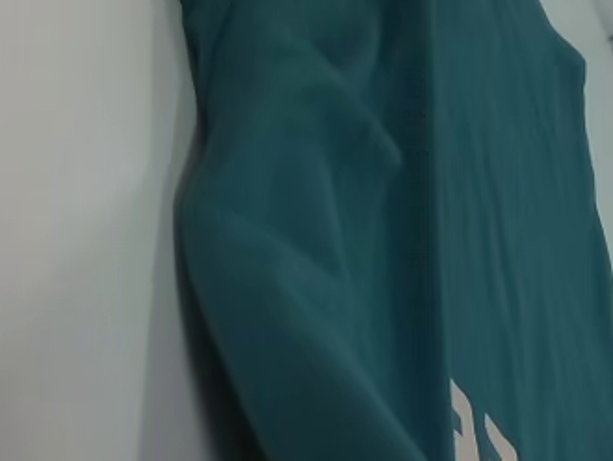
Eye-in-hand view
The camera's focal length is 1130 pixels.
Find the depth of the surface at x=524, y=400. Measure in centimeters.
47.7
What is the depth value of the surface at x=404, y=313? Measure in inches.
14.3
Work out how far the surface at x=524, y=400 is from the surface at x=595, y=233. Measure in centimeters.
29.8
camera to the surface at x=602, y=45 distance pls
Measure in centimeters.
117.6
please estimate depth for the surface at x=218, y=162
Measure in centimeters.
26.6
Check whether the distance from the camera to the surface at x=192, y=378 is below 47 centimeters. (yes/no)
Yes
